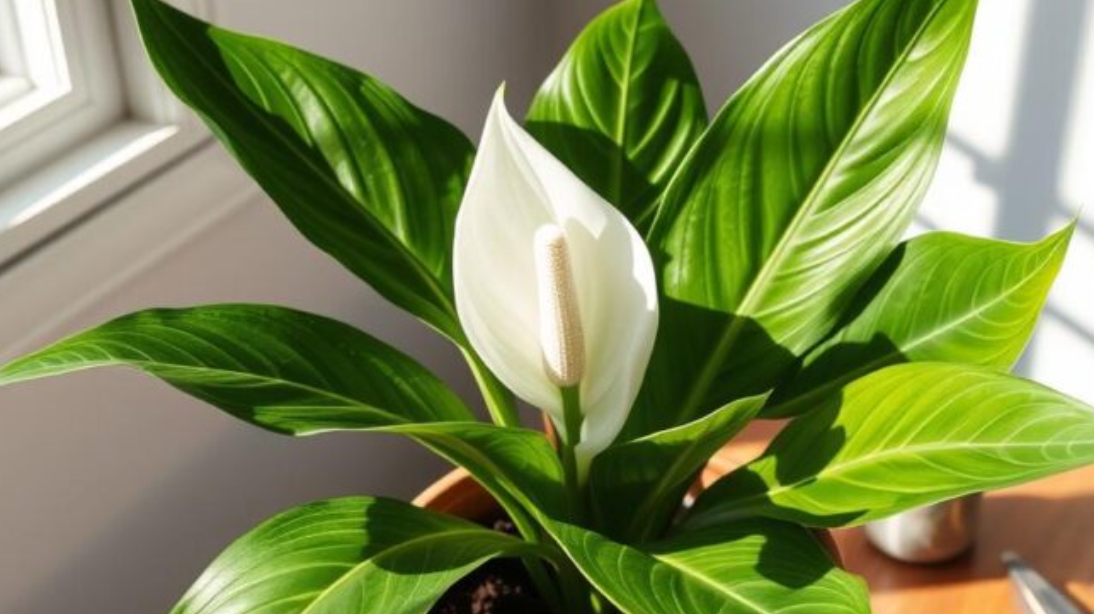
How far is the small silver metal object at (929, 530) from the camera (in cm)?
93.5
